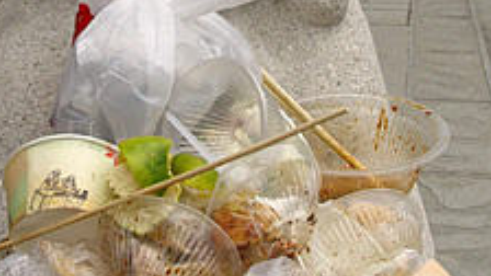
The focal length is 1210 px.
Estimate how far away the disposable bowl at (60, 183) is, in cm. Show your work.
Edges: (2, 181), (111, 181)
True size: about 15.7 cm
Size in pixels = 111 - 2 = 109 px
Distance from the camera = focal length * true size / size in pixels = 1210 * 15.7 / 109 = 174.3 cm
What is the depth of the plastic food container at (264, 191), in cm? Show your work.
Edges: (294, 131), (294, 256)
True size: about 17.9 cm
Size in pixels = 256 - 131 = 125 px
Distance from the camera = focal length * true size / size in pixels = 1210 * 17.9 / 125 = 173.3 cm
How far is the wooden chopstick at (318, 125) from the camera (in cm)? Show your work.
Edges: (262, 79), (365, 168)
True size: about 22.3 cm
Size in pixels = sqrt((365 - 262)^2 + (168 - 79)^2) = 136 px
Distance from the camera = focal length * true size / size in pixels = 1210 * 22.3 / 136 = 198.4 cm
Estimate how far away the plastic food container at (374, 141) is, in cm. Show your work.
Edges: (308, 141), (449, 141)
True size: about 24.6 cm
Size in pixels = 449 - 308 = 141 px
Distance from the camera = focal length * true size / size in pixels = 1210 * 24.6 / 141 = 211.1 cm
